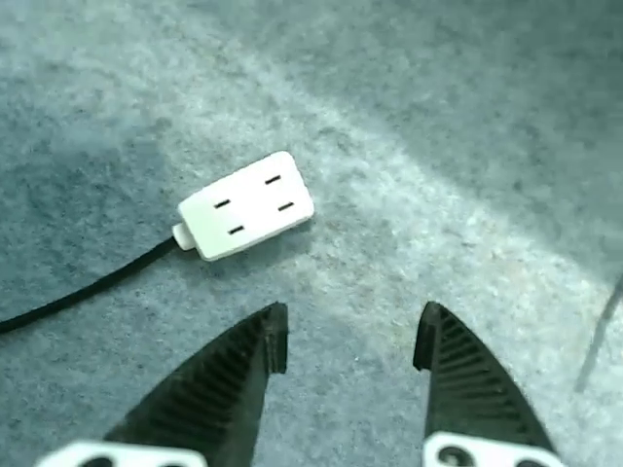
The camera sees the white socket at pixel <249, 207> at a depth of seventeen centimetres.
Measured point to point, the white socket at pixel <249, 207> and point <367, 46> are nine centimetres apart.
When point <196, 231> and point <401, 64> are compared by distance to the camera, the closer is point <196, 231>.
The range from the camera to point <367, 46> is twenty centimetres.
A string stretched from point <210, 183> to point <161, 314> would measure six centimetres.
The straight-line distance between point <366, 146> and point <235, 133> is six centimetres.
